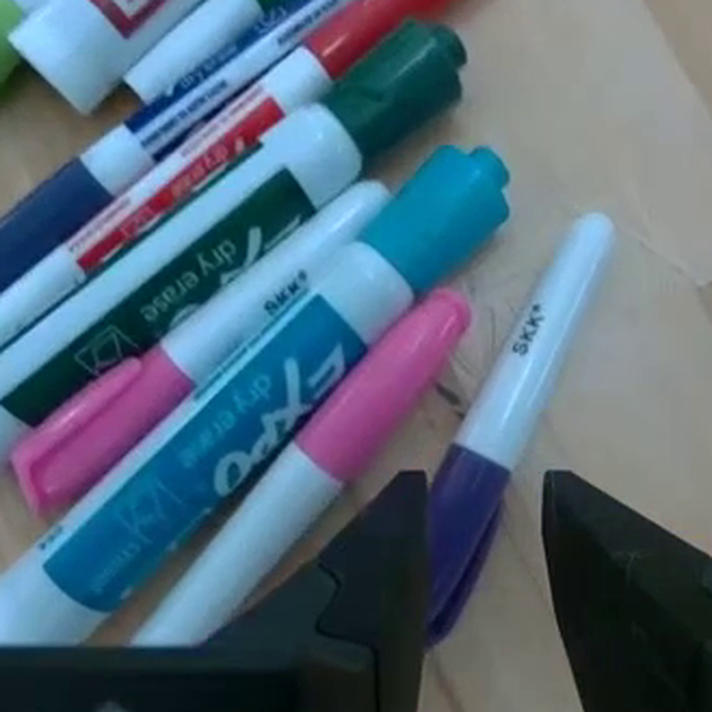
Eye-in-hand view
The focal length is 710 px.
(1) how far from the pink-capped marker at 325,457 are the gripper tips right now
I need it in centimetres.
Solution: 3.0cm
